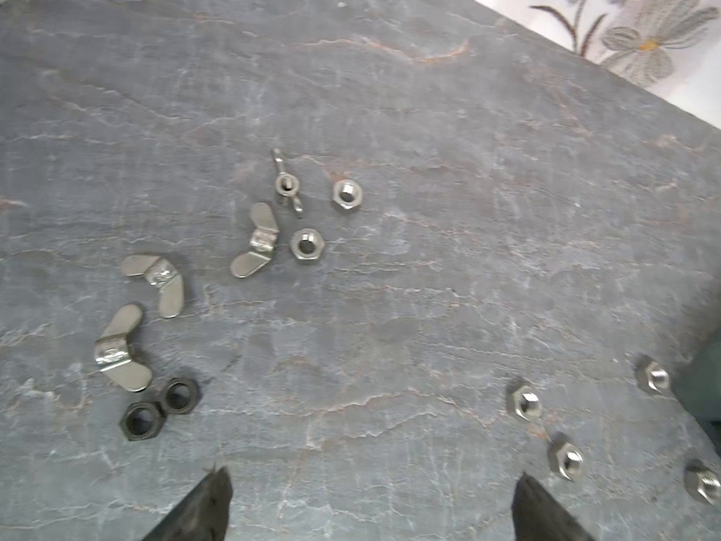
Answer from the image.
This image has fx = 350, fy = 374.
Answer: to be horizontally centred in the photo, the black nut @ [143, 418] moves right.
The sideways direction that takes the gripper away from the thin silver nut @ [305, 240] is right.
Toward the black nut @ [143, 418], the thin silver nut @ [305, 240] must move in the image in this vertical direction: down.
